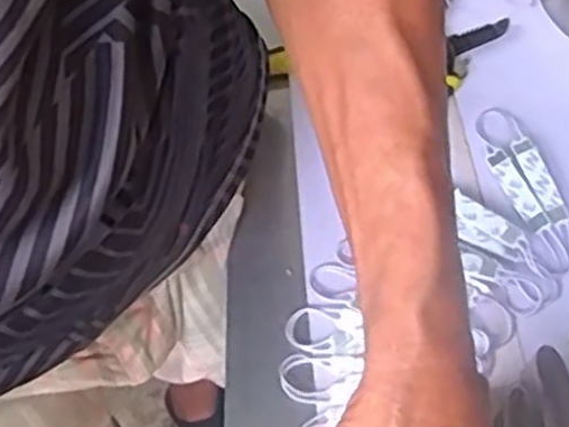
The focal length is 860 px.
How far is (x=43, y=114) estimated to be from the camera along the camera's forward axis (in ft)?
0.948

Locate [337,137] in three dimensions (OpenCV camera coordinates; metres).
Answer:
(0.020, -0.029, 0.321)

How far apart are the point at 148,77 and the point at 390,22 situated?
8.9 cm

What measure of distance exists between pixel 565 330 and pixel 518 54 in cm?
18.8

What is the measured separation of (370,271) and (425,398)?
0.049 metres

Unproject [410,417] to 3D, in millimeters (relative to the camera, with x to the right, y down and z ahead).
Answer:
(42, 68, 281)

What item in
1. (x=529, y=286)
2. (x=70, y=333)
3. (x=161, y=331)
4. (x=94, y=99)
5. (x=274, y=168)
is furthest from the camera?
(x=274, y=168)

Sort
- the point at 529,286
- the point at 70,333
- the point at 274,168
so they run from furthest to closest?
the point at 274,168 → the point at 529,286 → the point at 70,333

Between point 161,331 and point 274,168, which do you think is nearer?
point 161,331

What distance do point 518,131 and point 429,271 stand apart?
252 millimetres

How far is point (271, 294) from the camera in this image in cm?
52.0

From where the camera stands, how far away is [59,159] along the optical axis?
11.79 inches

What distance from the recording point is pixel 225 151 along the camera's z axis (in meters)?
0.466

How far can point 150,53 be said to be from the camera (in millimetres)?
312

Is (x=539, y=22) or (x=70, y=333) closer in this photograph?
(x=70, y=333)

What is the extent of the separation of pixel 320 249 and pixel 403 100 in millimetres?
209

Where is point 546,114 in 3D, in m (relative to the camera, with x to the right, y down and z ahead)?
(0.164, -0.062, 0.526)

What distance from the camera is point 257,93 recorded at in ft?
1.620

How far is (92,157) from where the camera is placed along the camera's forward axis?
1.010 feet

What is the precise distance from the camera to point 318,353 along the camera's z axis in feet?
1.559

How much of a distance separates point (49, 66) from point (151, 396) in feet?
3.479

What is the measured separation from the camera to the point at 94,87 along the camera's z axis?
0.300 meters
